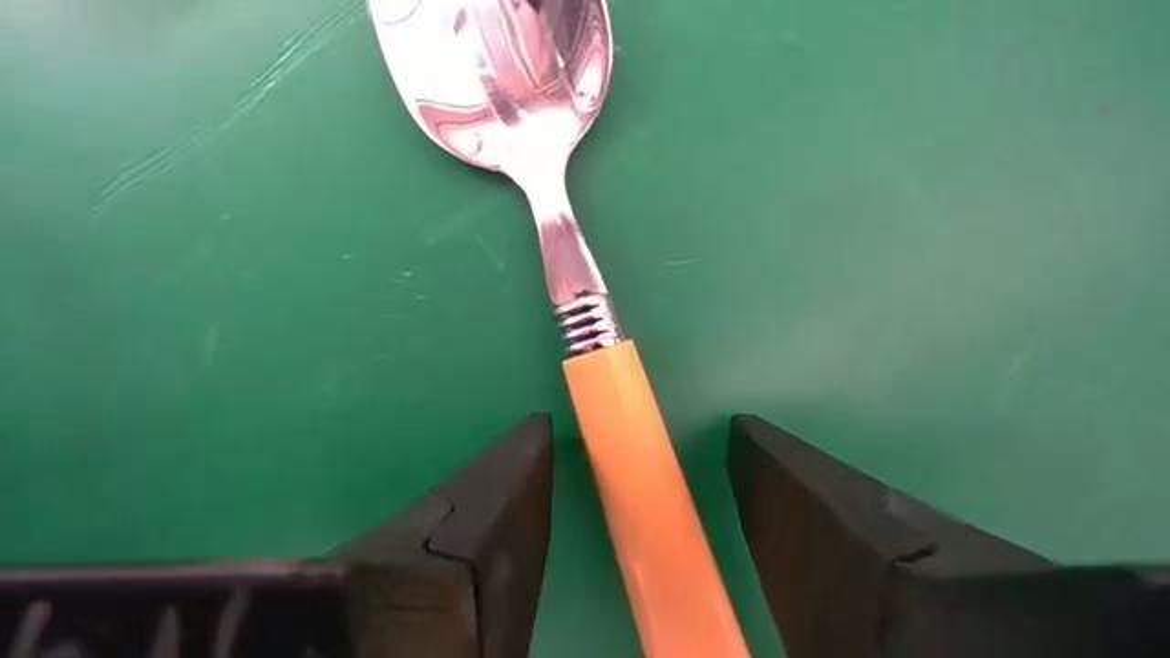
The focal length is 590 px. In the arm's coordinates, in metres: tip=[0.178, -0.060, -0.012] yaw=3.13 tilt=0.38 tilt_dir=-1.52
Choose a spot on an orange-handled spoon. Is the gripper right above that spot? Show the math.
Orange-handled spoon: at (547, 218)
Spot straight below the gripper: (645, 437)
Error right in the image: about -0.017 m
Error up in the image: about 0.041 m
Image right, in the arm's axes = (cos(yaw), sin(yaw)) = (cos(3.13), sin(3.13)) = (-1.000, 0.012)
Image up, in the arm's axes = (-sin(yaw), cos(yaw)) = (-0.012, -1.000)
Move = error right * image right + error up * image up = -0.017 * (-1.000, 0.012) + 0.041 * (-0.012, -1.000) = (0.017, -0.041) m
Goal = tip + move = (0.178, -0.060) + (0.017, -0.041) = (0.195, -0.101) m
Length of the move = sqrt(0.017^2 + (-0.041)^2) = 0.044 m
Lined up (within 0.02 m)? 0.044 >= 0.02, so no
